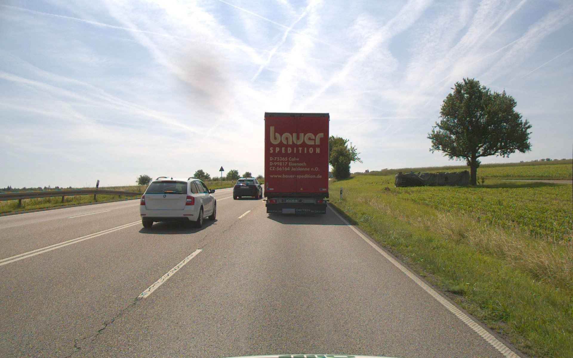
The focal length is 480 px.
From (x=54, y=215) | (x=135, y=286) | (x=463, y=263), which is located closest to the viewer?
(x=135, y=286)

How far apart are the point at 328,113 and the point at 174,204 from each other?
25.9 feet

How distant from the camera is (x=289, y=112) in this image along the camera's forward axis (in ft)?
61.0

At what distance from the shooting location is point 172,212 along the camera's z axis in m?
12.7

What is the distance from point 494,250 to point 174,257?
22.1 ft

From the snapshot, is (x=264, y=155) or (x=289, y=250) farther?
(x=264, y=155)

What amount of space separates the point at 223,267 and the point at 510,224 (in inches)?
546

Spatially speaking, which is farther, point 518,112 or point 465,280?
point 518,112

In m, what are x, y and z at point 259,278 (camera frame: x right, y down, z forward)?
(-0.47, 1.48, 7.29)

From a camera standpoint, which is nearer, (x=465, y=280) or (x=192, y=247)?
(x=465, y=280)

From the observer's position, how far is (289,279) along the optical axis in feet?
23.7

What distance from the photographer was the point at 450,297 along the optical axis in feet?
20.5

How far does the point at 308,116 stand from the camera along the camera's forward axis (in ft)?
61.0

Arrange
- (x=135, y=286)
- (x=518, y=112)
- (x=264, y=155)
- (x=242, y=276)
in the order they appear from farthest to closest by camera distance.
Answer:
1. (x=518, y=112)
2. (x=264, y=155)
3. (x=242, y=276)
4. (x=135, y=286)

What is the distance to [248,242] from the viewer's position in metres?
11.4

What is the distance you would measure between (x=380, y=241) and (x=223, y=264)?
473cm

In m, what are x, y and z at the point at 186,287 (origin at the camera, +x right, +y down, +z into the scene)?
(-1.49, 1.50, 6.80)

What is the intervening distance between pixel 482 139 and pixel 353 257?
4789 cm

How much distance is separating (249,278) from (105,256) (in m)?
3.52

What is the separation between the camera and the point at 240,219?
17978 mm

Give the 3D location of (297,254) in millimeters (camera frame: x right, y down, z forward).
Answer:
(138, 1494, 9591)

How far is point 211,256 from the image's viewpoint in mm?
9222

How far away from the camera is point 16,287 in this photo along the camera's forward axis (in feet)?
21.8
